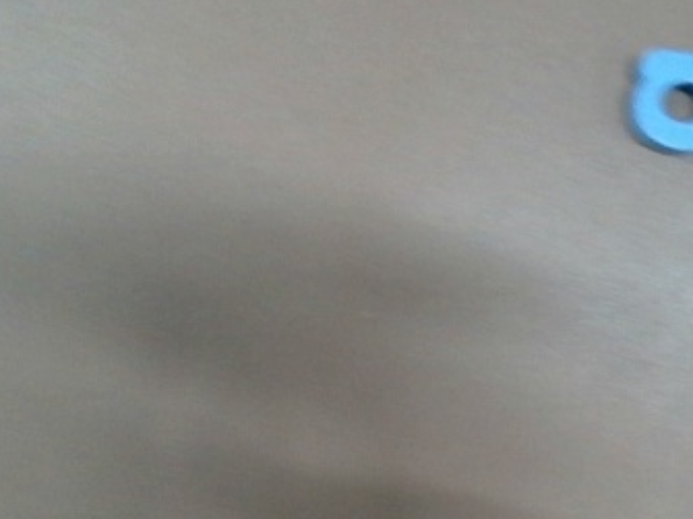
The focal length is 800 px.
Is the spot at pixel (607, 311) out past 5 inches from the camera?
yep

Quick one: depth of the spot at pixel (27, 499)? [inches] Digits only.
8.6

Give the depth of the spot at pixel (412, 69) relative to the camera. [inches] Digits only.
8.0

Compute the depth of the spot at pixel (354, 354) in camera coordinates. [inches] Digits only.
8.0

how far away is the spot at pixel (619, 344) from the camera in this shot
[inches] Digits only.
7.6

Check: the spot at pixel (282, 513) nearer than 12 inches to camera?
yep

